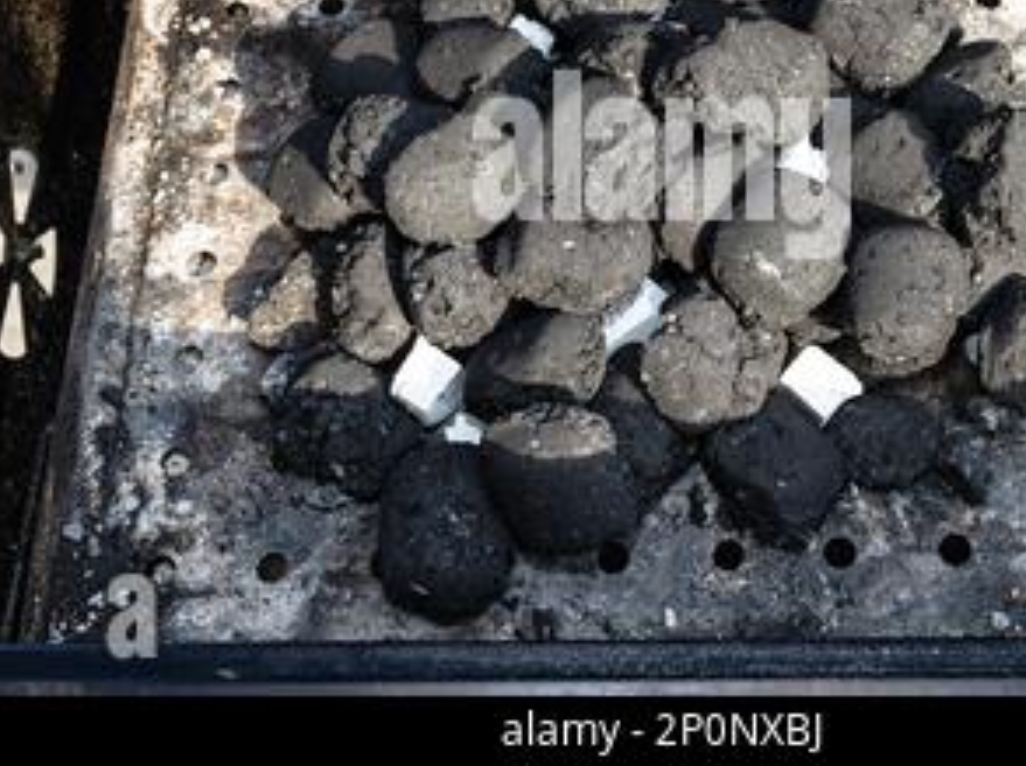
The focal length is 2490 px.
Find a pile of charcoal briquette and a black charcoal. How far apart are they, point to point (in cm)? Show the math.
Pile of charcoal briquette: pixel (719, 278), depth ≈ 78.0 cm
Black charcoal: pixel (754, 82), depth ≈ 79.6 cm
Difference across the image ≈ 6.3 cm
Depth difference = 79.6 - 78.0 = 1.6 cm
Distance = √(difference across the image² + depth difference²) = √(6.3² + 1.6²) = 6.5 cm
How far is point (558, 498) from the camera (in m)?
0.75
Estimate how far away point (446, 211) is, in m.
0.78
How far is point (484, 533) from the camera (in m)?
0.75
